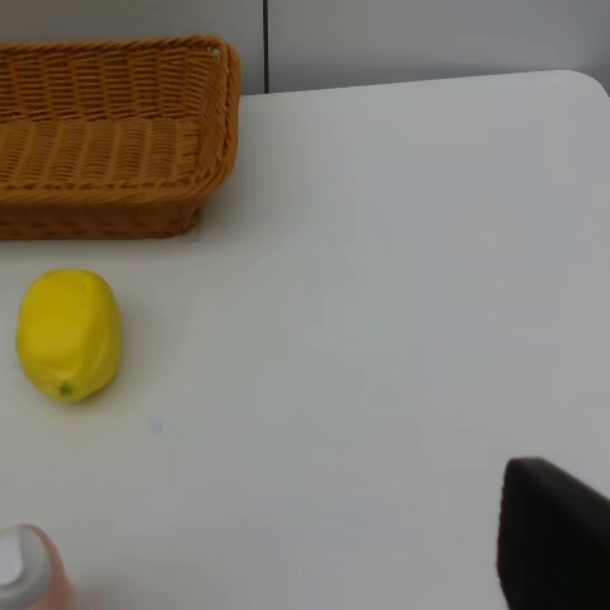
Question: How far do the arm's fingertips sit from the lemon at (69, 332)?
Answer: 12.3 in

